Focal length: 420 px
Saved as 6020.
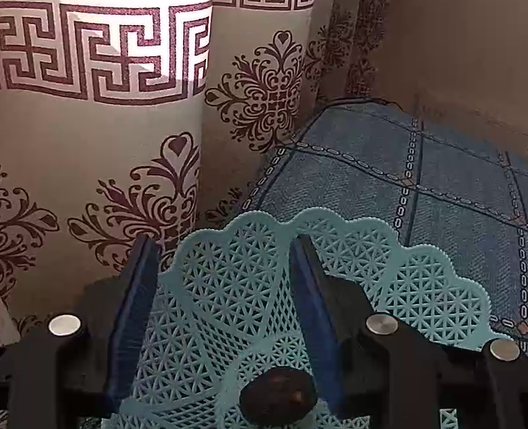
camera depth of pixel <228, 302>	10 inches.
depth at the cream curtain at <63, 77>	7 inches.
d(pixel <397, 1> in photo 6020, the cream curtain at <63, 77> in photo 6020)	45 inches.
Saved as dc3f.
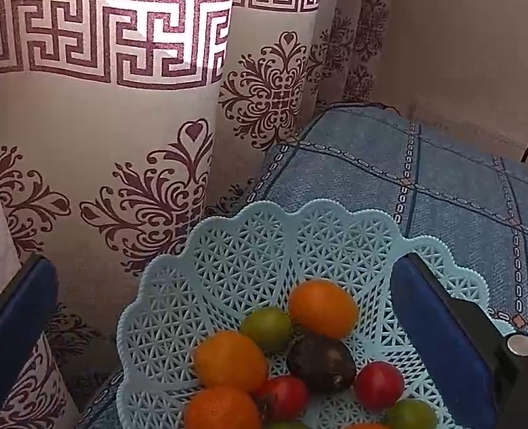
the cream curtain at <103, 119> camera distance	8 inches.
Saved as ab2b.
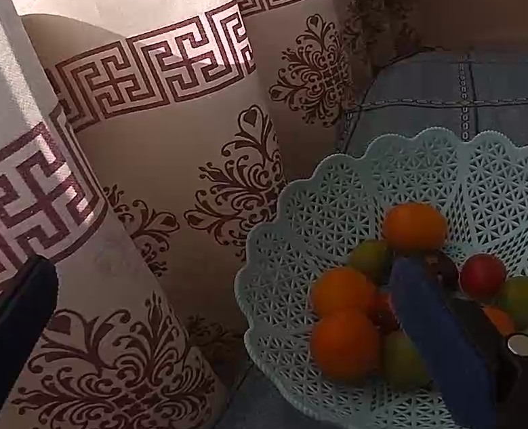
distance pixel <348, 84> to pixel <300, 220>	11 inches.
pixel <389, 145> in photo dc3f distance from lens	18 inches.
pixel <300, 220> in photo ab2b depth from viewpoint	11 inches.
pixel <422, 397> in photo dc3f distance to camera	9 inches.
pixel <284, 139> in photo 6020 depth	18 inches.
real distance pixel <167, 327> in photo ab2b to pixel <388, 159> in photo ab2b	8 inches.
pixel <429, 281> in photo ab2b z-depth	4 inches.
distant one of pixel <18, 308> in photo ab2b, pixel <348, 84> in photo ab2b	Pixel <348, 84> in photo ab2b.
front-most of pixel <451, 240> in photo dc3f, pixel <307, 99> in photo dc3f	Pixel <451, 240> in photo dc3f.
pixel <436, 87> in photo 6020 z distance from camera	46 inches.
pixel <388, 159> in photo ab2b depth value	12 inches.
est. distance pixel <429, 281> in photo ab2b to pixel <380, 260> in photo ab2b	6 inches.
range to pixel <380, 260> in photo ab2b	10 inches.
